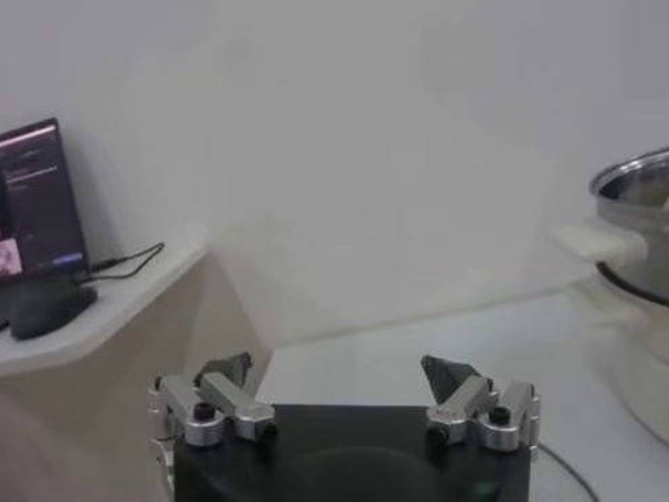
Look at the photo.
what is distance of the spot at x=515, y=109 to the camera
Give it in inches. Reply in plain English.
Looking through the camera, the spot at x=515, y=109 is about 25.4 inches away.
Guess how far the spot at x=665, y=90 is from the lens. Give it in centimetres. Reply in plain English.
In camera coordinates, the spot at x=665, y=90 has a depth of 62.4 centimetres.
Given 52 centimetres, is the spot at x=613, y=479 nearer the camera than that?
Yep
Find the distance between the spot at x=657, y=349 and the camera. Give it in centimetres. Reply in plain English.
The camera sees the spot at x=657, y=349 at a depth of 36.2 centimetres.
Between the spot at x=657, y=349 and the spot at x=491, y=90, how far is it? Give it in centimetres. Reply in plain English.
Measured in 3D, the distance from the spot at x=491, y=90 to the spot at x=657, y=349 is 41.5 centimetres.
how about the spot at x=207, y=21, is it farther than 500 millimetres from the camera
Yep
